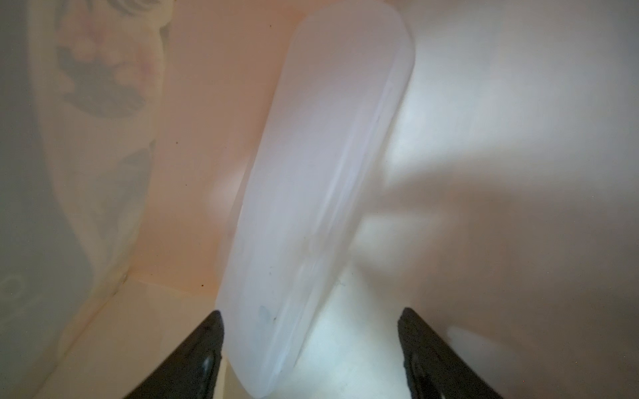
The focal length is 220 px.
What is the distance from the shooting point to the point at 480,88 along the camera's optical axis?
80 mm

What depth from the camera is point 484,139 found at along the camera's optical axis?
80mm

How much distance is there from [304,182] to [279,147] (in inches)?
1.47

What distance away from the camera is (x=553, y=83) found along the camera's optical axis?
6.8 cm

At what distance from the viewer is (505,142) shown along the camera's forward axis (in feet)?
0.251

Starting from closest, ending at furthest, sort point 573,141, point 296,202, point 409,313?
point 573,141, point 409,313, point 296,202

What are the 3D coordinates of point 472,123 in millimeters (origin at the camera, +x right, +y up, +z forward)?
(59, 24, 82)

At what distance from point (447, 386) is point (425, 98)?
0.313ft

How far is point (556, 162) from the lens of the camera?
0.227 ft

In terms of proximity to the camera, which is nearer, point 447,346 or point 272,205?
point 447,346

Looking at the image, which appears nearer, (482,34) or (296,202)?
(482,34)

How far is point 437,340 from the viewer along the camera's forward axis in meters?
0.076

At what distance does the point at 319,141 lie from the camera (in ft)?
0.404

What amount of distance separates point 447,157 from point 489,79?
0.028 metres

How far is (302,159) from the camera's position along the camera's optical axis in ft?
0.437

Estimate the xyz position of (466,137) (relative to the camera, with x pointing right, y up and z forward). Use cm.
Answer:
(5.8, 2.0, 8.4)

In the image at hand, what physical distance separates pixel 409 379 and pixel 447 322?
0.027 m
